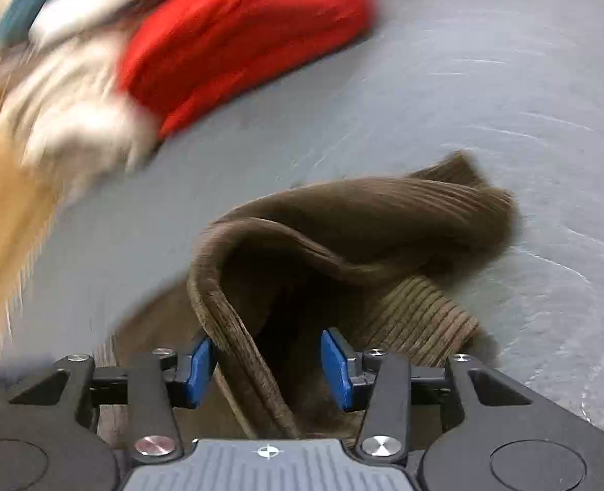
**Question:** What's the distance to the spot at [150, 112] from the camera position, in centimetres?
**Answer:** 76.8

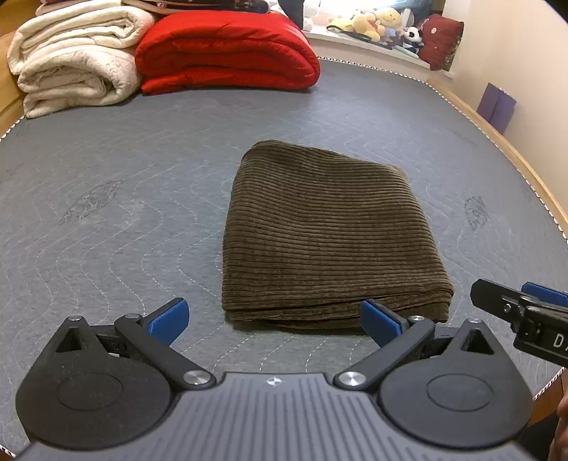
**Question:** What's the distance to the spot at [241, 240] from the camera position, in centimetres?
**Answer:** 30.7

